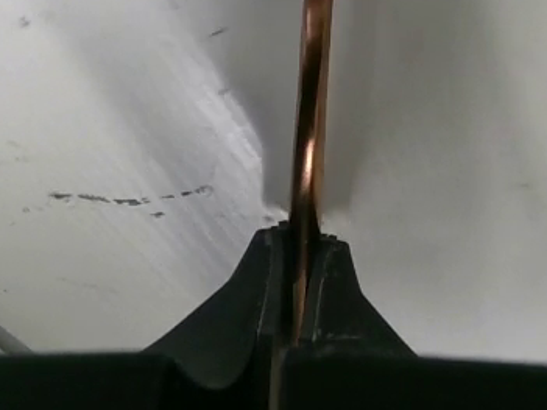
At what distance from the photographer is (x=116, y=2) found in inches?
4.79

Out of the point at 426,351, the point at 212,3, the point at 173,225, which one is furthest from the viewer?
the point at 426,351

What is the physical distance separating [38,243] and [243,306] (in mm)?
93

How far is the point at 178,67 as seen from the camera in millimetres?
131

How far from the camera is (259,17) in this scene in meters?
0.121

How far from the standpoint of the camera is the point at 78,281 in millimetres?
181

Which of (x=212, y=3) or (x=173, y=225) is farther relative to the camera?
(x=173, y=225)

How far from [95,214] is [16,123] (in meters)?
0.031

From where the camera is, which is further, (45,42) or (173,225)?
(173,225)

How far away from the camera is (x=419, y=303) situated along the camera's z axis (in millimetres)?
178

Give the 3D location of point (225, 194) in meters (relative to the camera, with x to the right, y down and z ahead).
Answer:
(-0.012, -0.003, 0.154)

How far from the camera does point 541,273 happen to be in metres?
0.166

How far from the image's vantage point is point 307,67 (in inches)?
4.71

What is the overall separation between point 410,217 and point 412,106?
0.034 m

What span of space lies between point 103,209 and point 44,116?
0.030 m

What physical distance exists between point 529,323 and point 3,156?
0.153m

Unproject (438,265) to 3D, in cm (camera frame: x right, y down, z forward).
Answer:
(4.6, 1.7, 16.7)

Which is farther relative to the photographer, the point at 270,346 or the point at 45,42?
the point at 45,42

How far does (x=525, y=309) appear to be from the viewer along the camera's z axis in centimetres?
17.7

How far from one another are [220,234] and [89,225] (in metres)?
0.034

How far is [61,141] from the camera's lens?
147 mm

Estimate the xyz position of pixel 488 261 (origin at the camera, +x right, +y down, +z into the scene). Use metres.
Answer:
(0.059, 0.015, 0.164)

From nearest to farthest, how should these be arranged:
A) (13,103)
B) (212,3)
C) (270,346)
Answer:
(270,346) → (212,3) → (13,103)
